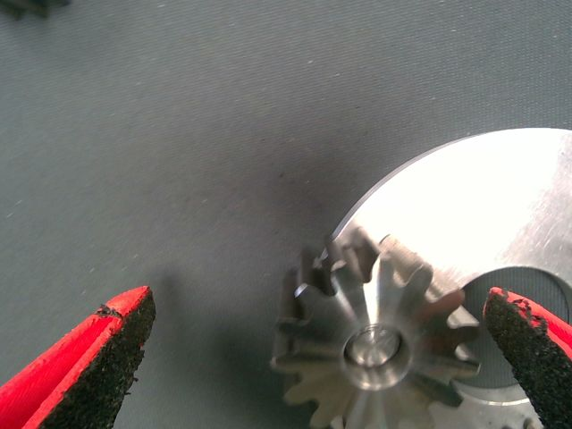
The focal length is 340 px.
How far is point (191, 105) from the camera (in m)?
0.11
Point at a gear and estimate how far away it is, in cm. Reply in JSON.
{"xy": [368, 350], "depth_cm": 8.7}
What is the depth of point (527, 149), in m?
0.10
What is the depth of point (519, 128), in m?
0.11
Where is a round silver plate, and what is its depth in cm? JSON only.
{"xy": [481, 205], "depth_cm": 10.5}
